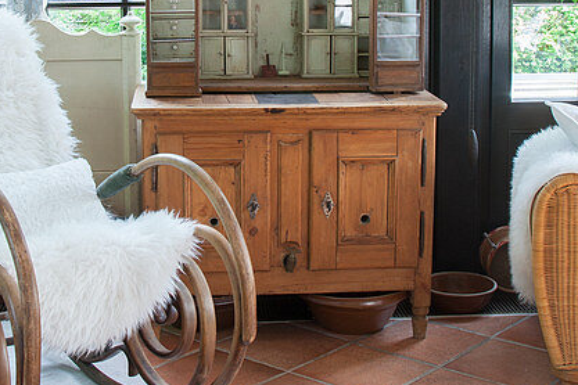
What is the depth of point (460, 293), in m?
3.795
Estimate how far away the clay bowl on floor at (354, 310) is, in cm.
354.9
